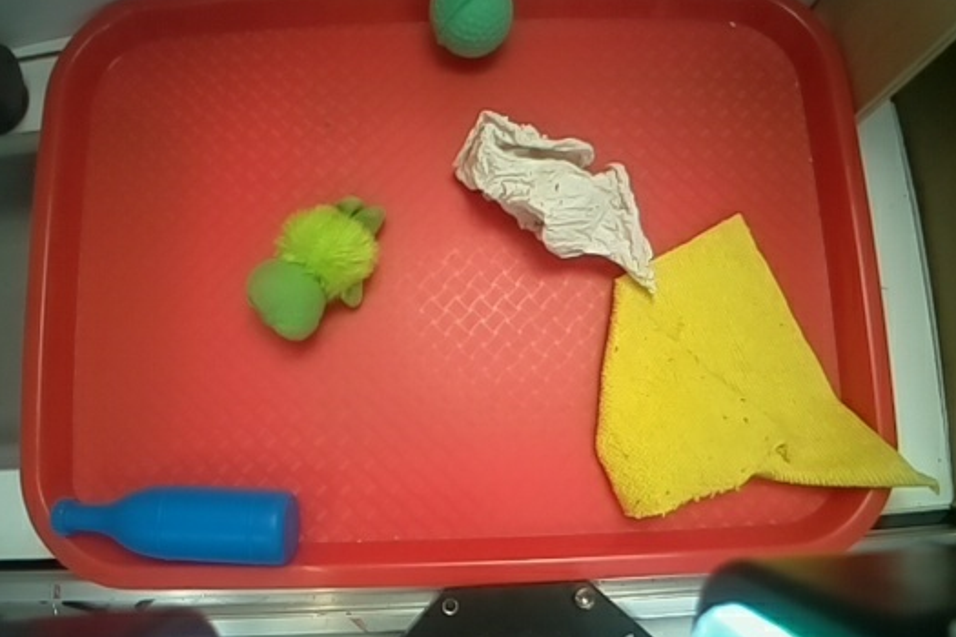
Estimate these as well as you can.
Q: The red tray is how far from the camera?
[A] 6.4 inches [B] 23.2 inches [C] 12.2 inches
A: C
Q: Not the length, the width: how wide is the blue bottle?
[A] 4.6 inches [B] 3.0 inches [C] 1.3 inches [D] 2.0 inches
A: C
Q: Can you estimate how far the fuzzy yellow-green plush toy @ (317, 268) is from the green ball @ (470, 10)?
[A] 2.9 inches [B] 5.9 inches
A: B
